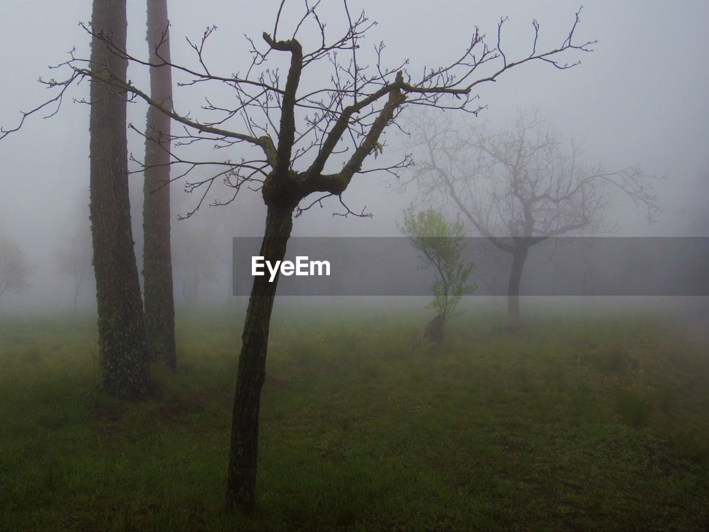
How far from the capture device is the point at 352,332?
13945 millimetres

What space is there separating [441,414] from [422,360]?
4.25 metres

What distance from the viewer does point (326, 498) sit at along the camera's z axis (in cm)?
421

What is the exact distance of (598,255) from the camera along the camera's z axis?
3753 cm

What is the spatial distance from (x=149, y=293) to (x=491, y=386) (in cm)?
691

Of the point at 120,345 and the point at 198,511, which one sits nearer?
the point at 198,511

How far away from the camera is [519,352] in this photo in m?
13.1

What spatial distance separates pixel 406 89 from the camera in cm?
445

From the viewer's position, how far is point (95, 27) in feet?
23.7

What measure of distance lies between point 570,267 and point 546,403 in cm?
3411

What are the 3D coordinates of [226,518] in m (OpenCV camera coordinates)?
(-1.04, 2.05, 3.72)

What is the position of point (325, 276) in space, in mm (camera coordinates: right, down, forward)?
(-2477, 910, 39583)

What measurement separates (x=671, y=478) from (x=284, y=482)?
439 cm

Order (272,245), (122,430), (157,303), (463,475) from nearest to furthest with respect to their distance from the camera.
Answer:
1. (272,245)
2. (463,475)
3. (122,430)
4. (157,303)

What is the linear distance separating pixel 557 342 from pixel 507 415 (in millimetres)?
8464

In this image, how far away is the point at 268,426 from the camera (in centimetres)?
648

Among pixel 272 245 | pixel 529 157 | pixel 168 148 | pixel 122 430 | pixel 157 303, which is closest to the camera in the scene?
pixel 272 245

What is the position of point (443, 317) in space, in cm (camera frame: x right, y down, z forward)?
(273, 158, 1405)

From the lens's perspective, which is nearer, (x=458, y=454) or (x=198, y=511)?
(x=198, y=511)

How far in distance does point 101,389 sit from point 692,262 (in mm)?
25005

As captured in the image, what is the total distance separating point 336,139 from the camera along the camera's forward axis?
4.09 meters

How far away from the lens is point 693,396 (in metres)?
9.74

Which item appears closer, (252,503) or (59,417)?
(252,503)
